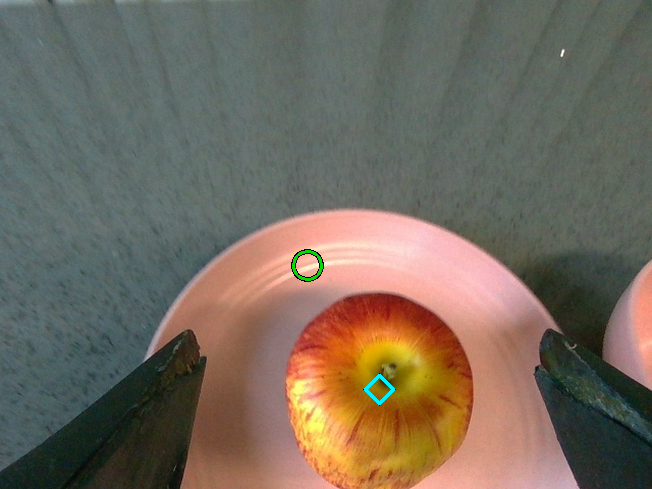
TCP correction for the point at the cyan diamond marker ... 0.3 inches right; 1.5 inches down.
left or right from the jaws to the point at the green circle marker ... Left.
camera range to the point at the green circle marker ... 8.9 inches.
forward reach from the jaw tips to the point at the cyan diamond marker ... 0.6 inches.
